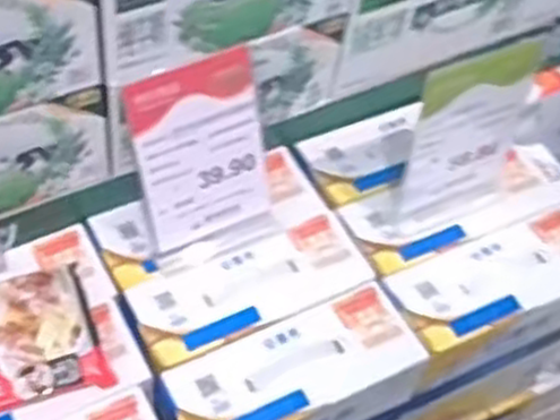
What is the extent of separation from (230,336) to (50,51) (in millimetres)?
364

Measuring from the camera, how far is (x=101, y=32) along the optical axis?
2.716 feet

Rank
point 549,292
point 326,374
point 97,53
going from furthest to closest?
1. point 549,292
2. point 326,374
3. point 97,53

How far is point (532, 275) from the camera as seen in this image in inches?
41.83

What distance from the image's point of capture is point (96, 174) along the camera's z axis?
39.05 inches

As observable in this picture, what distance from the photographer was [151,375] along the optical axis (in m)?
0.914

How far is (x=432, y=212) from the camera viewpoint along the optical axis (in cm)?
110.0

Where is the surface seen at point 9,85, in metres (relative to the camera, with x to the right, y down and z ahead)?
(-0.258, -0.119, 0.816)

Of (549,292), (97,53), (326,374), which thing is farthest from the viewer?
(549,292)

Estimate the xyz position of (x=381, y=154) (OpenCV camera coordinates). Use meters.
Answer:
(0.131, -0.072, 1.153)

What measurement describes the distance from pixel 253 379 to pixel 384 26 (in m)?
0.454

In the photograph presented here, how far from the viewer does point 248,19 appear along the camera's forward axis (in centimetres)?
92.2

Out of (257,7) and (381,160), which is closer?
(257,7)

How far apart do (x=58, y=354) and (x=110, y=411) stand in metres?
0.079

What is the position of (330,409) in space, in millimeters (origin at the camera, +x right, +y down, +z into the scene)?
(54, 213, 940)

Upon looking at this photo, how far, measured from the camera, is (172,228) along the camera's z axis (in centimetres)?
99.0

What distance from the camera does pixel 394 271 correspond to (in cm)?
104.2

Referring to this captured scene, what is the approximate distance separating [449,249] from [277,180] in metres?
0.226

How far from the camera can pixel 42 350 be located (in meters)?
0.883

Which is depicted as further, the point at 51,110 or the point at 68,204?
the point at 68,204

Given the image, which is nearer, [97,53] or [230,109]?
[97,53]

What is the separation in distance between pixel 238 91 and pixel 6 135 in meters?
0.255

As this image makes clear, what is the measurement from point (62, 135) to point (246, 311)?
0.282m
